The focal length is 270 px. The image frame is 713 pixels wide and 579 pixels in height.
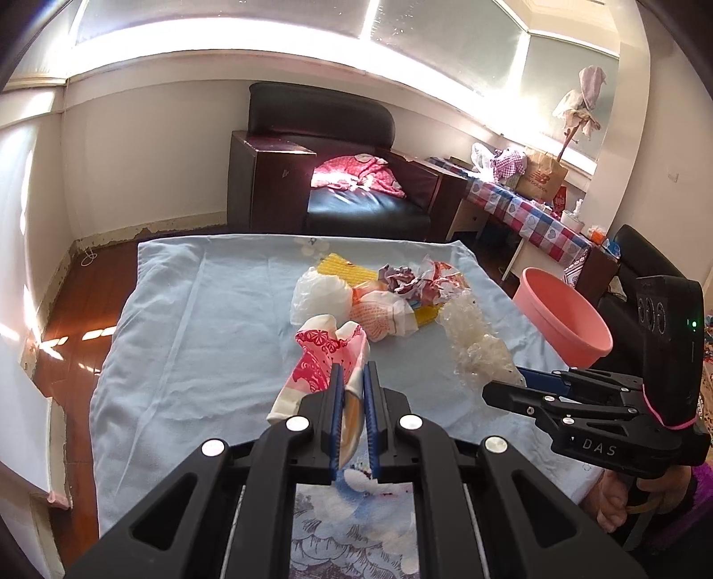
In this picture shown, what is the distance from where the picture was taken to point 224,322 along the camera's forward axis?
0.824 feet

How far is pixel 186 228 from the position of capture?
128.9 cm

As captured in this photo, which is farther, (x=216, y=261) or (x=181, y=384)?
(x=216, y=261)

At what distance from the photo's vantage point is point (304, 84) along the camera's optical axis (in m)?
1.053

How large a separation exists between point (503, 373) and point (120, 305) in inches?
47.80

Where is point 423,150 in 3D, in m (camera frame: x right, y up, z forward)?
(0.501, 1.109, 1.740)

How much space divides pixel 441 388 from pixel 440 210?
1.028m

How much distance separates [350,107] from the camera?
116.2 centimetres

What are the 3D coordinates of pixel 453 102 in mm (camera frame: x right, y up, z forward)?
(718, 1453, 1505)

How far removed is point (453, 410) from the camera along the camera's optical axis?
228 mm

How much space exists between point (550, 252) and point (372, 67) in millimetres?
1460

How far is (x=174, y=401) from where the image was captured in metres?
0.172

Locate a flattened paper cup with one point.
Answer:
(328, 356)

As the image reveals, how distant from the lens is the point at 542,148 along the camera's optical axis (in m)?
1.615

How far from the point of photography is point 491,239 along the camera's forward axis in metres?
2.092

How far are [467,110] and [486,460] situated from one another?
2319 millimetres

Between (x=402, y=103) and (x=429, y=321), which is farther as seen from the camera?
(x=402, y=103)

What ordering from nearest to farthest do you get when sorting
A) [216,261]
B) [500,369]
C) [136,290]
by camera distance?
1. [500,369]
2. [136,290]
3. [216,261]
